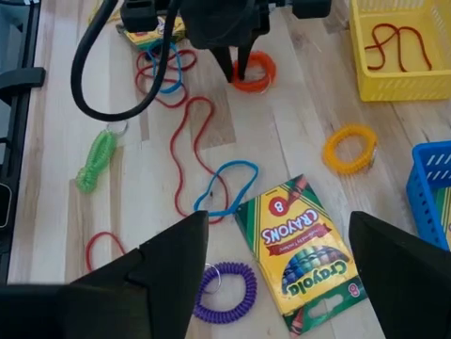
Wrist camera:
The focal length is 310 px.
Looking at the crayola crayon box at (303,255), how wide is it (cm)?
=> The estimated width of the crayola crayon box at (303,255) is 7.1 cm.
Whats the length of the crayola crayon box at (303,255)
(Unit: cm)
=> The longest side of the crayola crayon box at (303,255) is approximately 11.5 cm.
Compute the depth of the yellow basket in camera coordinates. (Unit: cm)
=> The yellow basket is at a depth of 31.9 cm.
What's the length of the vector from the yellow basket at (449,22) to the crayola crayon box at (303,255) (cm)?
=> As the crow flies, the yellow basket at (449,22) to the crayola crayon box at (303,255) is 28.9 cm.
